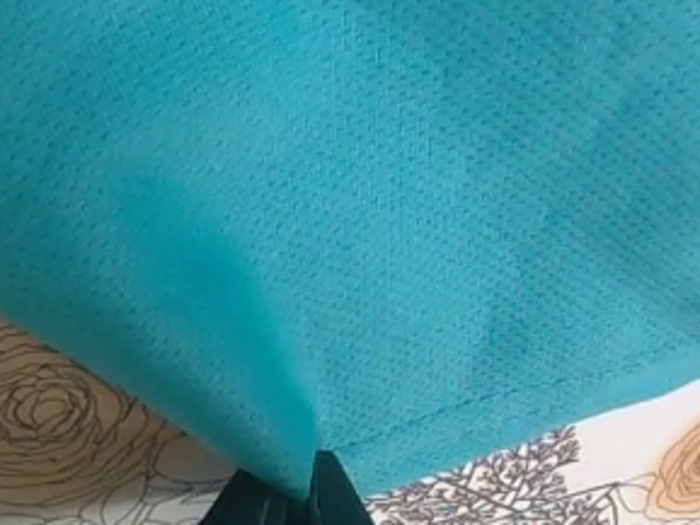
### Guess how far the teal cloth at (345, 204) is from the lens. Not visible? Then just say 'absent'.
0.124 m.

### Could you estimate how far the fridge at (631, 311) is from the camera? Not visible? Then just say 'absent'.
absent

